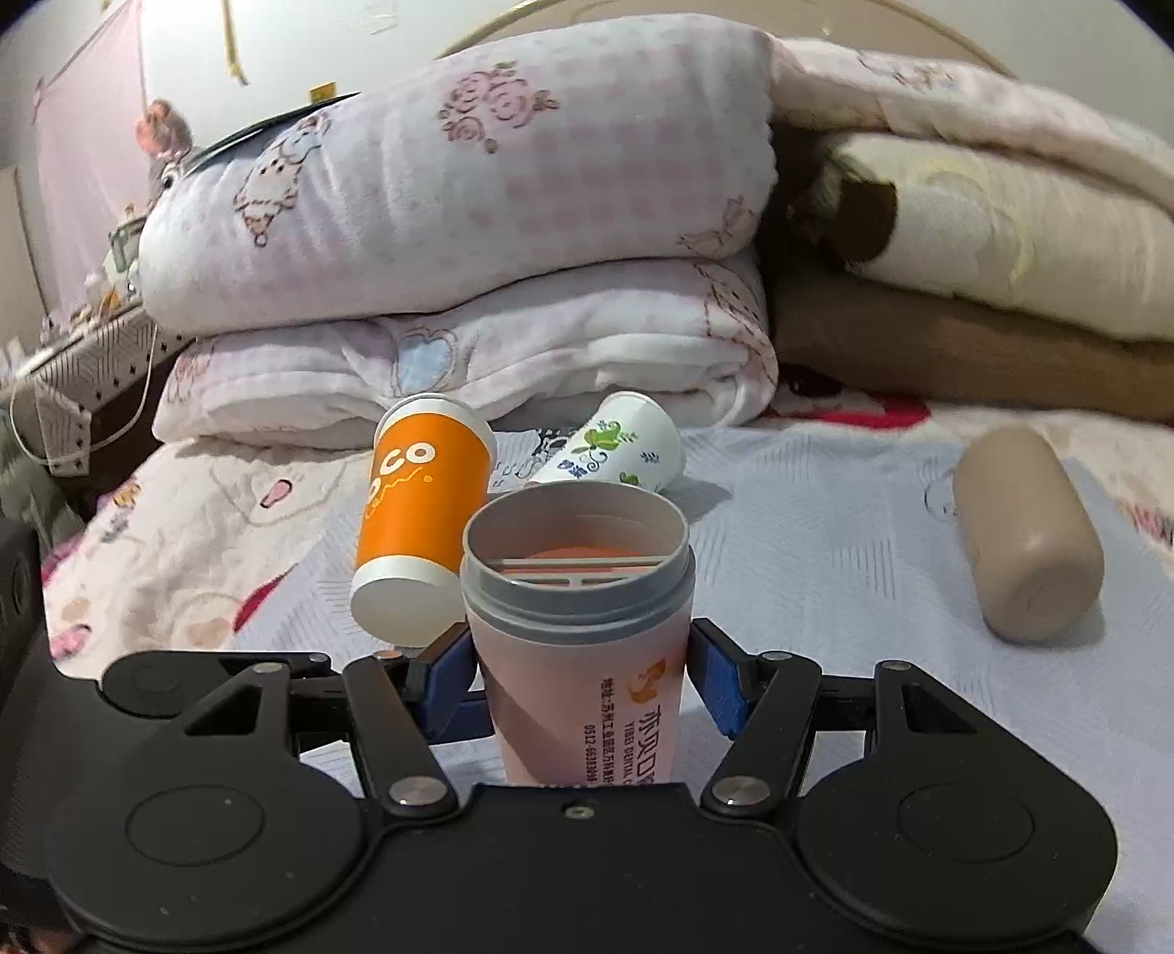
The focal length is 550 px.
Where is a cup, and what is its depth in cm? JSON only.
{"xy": [569, 594], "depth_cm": 10.7}
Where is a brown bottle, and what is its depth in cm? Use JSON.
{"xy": [1029, 534], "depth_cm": 18.8}
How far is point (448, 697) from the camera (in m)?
0.111
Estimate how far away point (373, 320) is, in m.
0.447
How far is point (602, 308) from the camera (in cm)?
36.8
